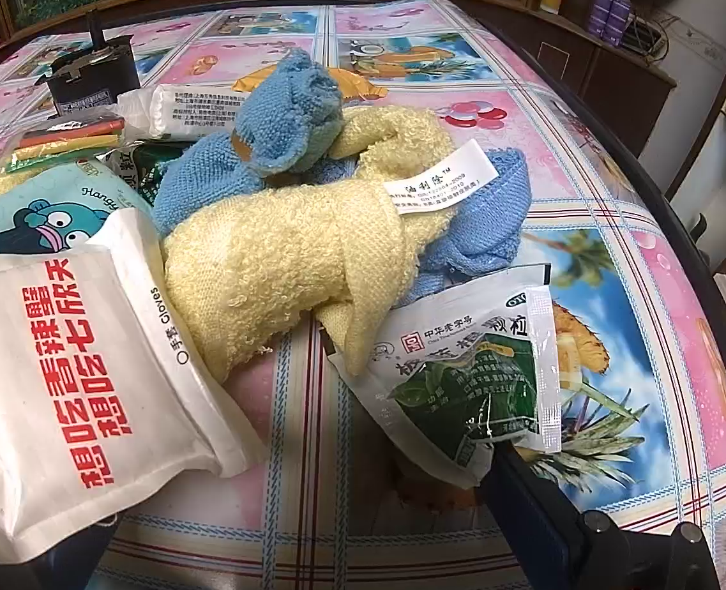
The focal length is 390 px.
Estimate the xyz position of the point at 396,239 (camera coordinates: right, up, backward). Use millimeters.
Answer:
(9, 15, -103)

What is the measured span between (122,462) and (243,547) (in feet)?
0.15

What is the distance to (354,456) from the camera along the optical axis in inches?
4.42

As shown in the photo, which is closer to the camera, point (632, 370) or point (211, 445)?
point (211, 445)

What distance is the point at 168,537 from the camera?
0.09 metres

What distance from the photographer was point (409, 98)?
25.9 centimetres

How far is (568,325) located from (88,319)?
0.541 feet

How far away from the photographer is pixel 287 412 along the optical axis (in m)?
0.12

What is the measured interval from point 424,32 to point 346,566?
44.8cm

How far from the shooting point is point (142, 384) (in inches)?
3.05

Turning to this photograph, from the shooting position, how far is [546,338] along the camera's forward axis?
0.400ft

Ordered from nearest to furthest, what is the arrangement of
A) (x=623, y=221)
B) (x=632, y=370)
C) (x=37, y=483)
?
(x=37, y=483) → (x=632, y=370) → (x=623, y=221)

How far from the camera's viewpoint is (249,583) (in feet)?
0.28

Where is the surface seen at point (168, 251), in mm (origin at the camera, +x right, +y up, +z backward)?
(-56, 13, -104)

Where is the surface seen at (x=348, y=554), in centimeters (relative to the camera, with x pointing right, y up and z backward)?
(-0.2, -7.3, -9.4)

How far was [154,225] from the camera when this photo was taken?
11.9 centimetres

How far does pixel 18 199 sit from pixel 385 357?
134 millimetres

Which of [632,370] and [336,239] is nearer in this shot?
[336,239]

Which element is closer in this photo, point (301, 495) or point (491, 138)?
point (301, 495)

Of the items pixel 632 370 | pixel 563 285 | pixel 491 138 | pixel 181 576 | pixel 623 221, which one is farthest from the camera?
pixel 491 138

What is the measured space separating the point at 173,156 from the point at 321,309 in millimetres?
89

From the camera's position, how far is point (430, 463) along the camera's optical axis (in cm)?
10.9
